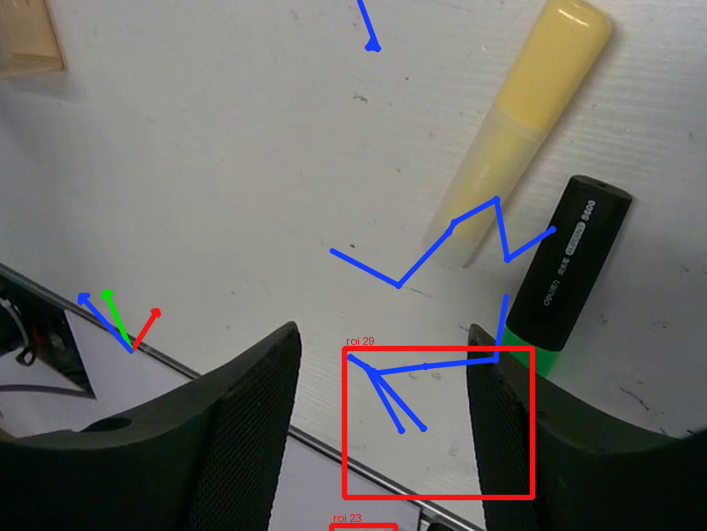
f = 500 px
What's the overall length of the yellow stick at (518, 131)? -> 11.5 cm.
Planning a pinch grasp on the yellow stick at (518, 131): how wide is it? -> 2.3 cm.
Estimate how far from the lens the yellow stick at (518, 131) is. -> 18.1 cm.
